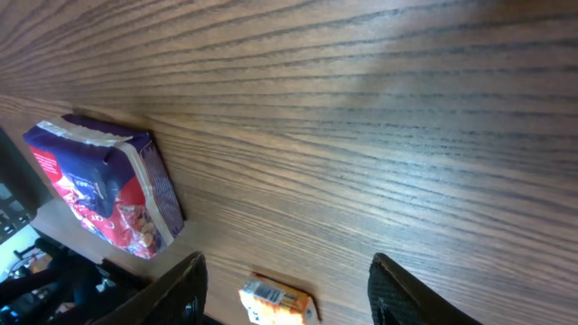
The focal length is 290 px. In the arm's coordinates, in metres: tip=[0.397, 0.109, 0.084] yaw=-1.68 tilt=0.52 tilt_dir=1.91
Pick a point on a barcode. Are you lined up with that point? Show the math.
Barcode: pixel (269, 293)
Going straight down, the gripper lands at: (363, 137)
Offset right in the picture ≈ -0.057 m
Offset up in the picture ≈ -0.187 m
Picture right, in the arm's axes = (cos(yaw), sin(yaw)) = (cos(-1.68), sin(-1.68)) = (-0.109, -0.994)
Picture up, in the arm's axes = (-sin(yaw), cos(yaw)) = (0.994, -0.109)
Move = offset right · picture right + offset up · picture up = -0.057 · (-0.109, -0.994) + (-0.187) · (0.994, -0.109) = (-0.180, 0.077) m
New position = tip + move = (0.397, 0.109) + (-0.180, 0.077) = (0.217, 0.186) m
Length of the move = √((-0.180)² + 0.077²) = 0.196 m
Lined up (within 0.02 m)? 0.196 ≥ 0.02, so no
